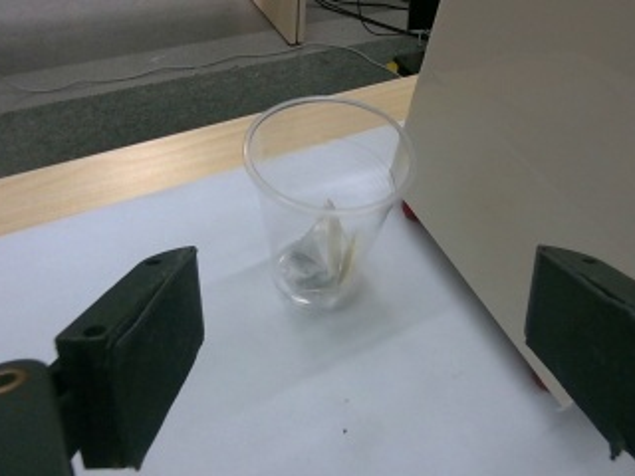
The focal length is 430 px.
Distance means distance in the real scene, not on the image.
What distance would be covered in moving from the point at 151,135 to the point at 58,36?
640 millimetres

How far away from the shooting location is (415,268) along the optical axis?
0.256 meters

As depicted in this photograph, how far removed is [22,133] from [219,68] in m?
0.631

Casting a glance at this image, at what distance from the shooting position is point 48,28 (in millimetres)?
1553

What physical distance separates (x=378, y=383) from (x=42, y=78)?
5.201 feet

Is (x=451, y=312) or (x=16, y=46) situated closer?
(x=451, y=312)

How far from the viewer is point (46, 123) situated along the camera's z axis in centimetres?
126.0

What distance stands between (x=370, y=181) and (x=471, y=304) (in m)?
0.100

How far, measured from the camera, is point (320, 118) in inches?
7.74

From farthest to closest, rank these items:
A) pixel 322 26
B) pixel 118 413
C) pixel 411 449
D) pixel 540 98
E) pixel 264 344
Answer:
1. pixel 322 26
2. pixel 264 344
3. pixel 411 449
4. pixel 540 98
5. pixel 118 413

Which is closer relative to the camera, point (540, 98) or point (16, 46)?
point (540, 98)

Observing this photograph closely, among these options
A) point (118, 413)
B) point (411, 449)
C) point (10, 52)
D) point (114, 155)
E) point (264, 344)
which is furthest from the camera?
point (10, 52)

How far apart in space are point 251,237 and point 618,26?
198mm

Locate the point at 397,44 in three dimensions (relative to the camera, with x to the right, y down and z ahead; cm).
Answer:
(32.0, -76.8, 169.6)

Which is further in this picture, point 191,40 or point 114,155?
point 191,40

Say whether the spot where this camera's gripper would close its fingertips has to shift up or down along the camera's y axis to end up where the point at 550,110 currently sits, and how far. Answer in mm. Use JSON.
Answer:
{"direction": "up", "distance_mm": 55}

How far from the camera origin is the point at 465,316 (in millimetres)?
239

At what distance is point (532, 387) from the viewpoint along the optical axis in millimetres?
217

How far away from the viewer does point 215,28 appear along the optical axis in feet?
5.412

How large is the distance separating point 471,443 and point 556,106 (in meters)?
0.153

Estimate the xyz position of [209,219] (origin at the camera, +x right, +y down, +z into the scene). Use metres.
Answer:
(-0.066, -0.012, 0.267)

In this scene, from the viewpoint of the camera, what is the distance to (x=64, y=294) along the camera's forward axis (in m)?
0.230

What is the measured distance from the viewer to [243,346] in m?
0.220

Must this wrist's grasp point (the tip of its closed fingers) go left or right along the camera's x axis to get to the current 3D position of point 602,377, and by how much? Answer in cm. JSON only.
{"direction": "right", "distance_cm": 3.7}

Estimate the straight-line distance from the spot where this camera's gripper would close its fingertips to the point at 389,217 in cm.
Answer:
17.1

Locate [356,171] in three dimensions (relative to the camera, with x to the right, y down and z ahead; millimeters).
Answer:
(19, -32, 205)

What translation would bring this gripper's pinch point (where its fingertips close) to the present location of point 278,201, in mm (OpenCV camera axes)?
(-28, -21, 47)
